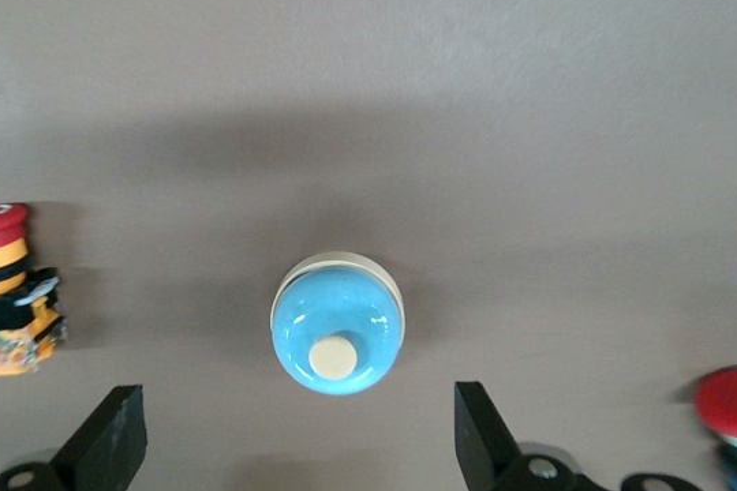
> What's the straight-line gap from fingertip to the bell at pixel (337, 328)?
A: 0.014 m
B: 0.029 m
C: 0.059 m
C
